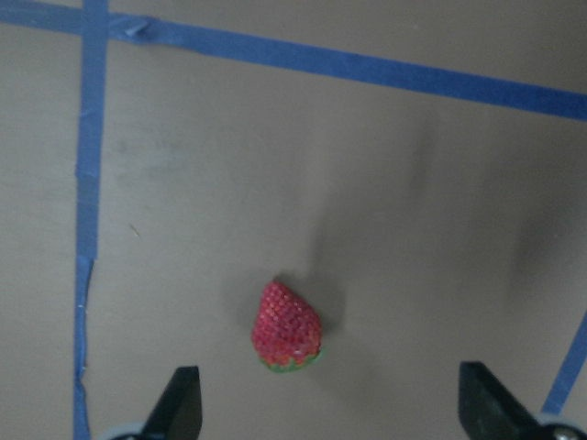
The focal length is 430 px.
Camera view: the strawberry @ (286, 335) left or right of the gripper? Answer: left
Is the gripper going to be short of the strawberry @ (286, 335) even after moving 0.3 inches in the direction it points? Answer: yes
